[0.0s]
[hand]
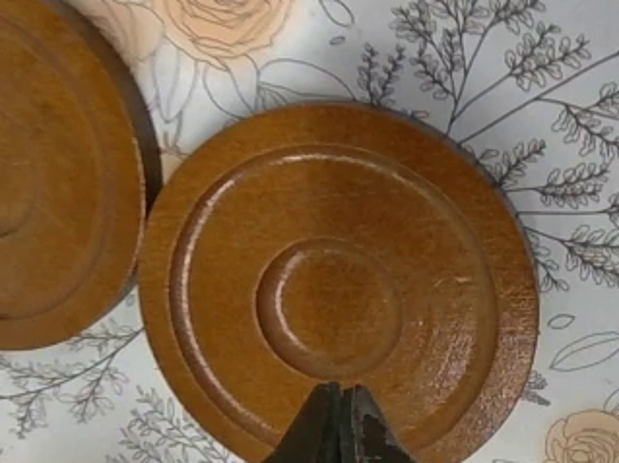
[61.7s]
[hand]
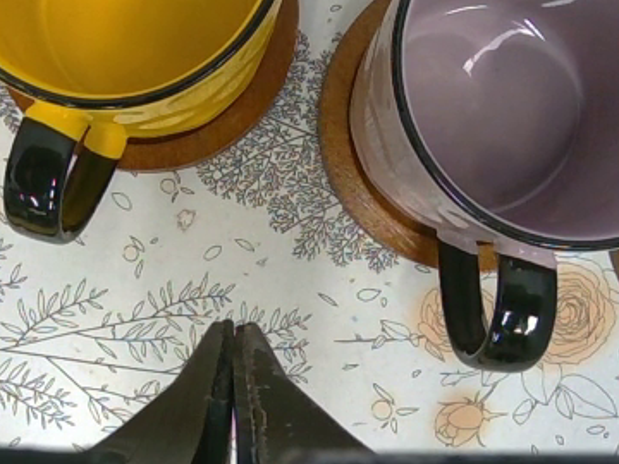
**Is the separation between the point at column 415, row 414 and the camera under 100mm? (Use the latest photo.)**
no

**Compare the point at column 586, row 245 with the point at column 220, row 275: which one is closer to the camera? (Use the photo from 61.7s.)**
The point at column 586, row 245, I think.

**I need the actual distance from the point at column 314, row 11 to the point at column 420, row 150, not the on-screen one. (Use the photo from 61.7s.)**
roughly 112mm

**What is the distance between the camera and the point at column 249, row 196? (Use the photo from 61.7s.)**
Roughly 248mm from the viewpoint.

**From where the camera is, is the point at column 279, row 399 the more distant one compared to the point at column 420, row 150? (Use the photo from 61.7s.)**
no

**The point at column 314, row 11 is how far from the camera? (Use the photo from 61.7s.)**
249mm from the camera.

